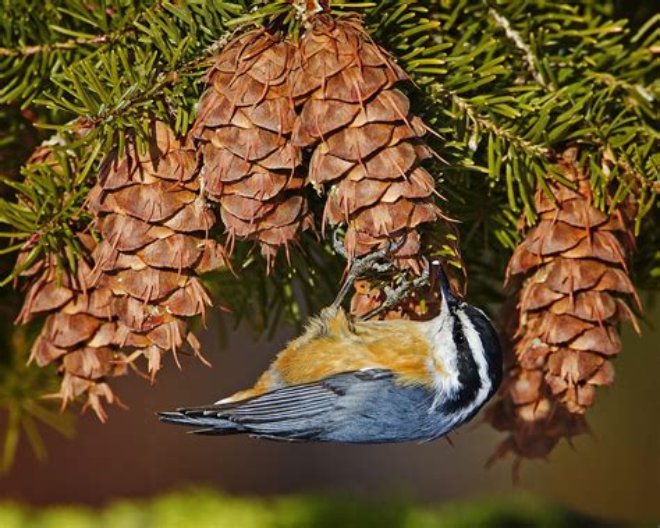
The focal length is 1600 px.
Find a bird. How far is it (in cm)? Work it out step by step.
Pixel: (366, 379)
Endpoints: (163, 421), (500, 348)
Apparent size = sqrt((500 - 163)^2 + (421 - 348)^2) = 345 px
Real size: about 10.0 cm
Distance = focal length * real size / apparent size = 1600 * 10.0 / 345 = 46.4 cm
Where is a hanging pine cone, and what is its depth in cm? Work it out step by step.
Pixel: (566, 314)
Endpoints: (538, 456), (577, 152)
Apparent size = sqrt((577 - 538)^2 + (456 - 152)^2) = 306 px
Real size: about 7.4 cm
Distance = focal length * real size / apparent size = 1600 * 7.4 / 306 = 38.7 cm
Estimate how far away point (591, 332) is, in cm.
38.5
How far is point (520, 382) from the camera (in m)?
0.398
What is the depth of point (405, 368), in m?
0.480
